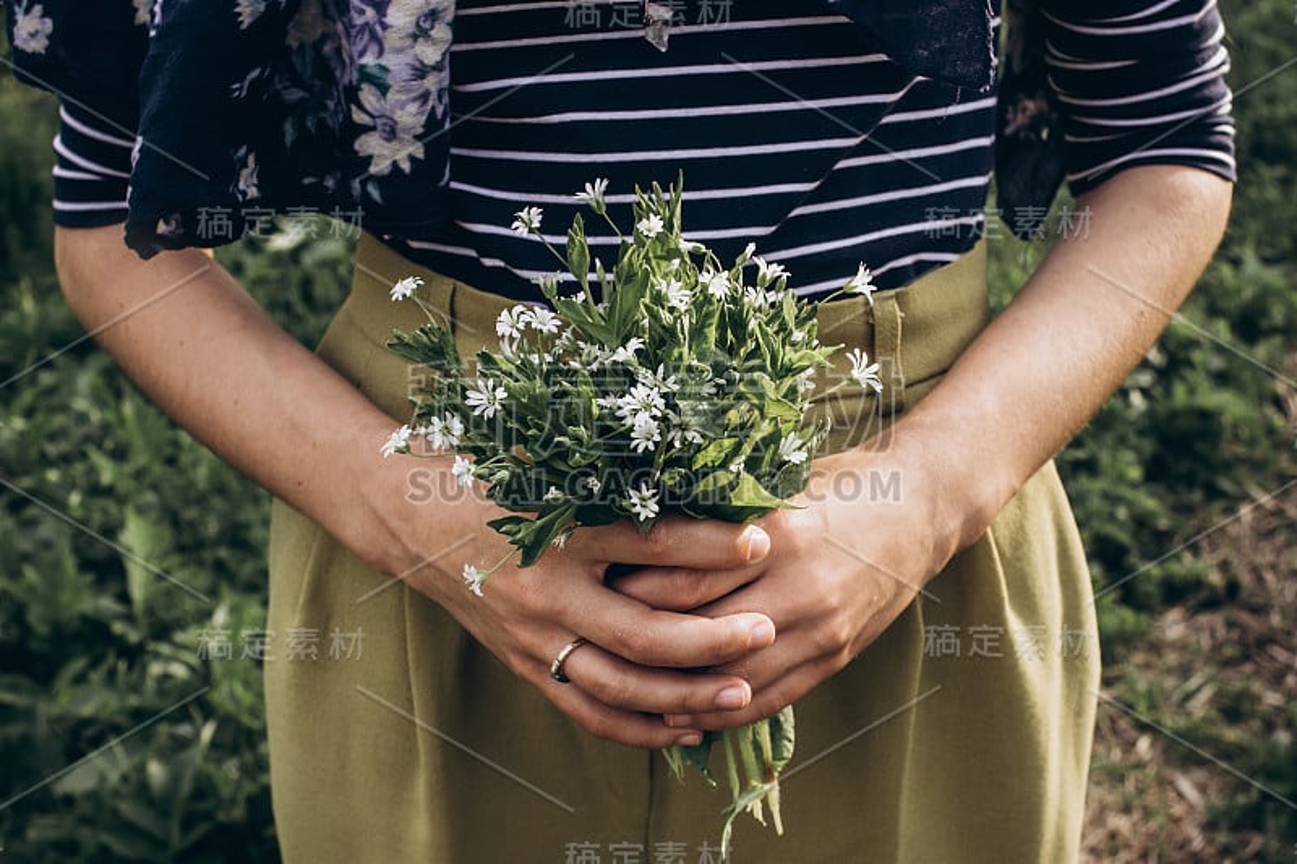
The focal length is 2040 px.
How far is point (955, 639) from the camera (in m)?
0.963
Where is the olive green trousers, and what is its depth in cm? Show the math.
Pixel: (577, 795)
Opposite edges: (266, 678), (1096, 658)
Span in pixels = √((1096 − 266)² + (678 − 658)²) = 830 px
Physical span ≈ 39.2 cm
Distance = focal length × physical span ÷ span in pixels = 2040 × 39.2 ÷ 830 = 96.3 cm
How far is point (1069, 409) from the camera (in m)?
0.936
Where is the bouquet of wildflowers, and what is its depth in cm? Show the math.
Pixel: (636, 409)
Opposite edges: (539, 209), (782, 827)
Span in pixels = √((782 − 539)² + (827 − 209)²) = 664 px
Physical span ≈ 26.8 cm
Distance = focal length × physical span ÷ span in pixels = 2040 × 26.8 ÷ 664 = 82.3 cm
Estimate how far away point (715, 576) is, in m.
0.854
